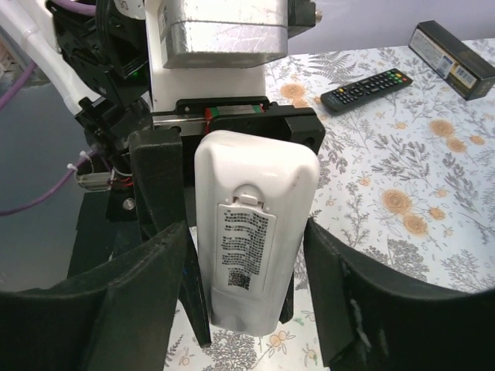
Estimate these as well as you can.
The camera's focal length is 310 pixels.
[request] how much further forward from the gripper tips to the remote control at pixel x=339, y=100
Measure in centimetres.
[reply] ~37.0 cm
[request] how much do we shift the wrist sideways to center the fingers on the remote control
Measure in centimetres.
[reply] 15.7 cm right
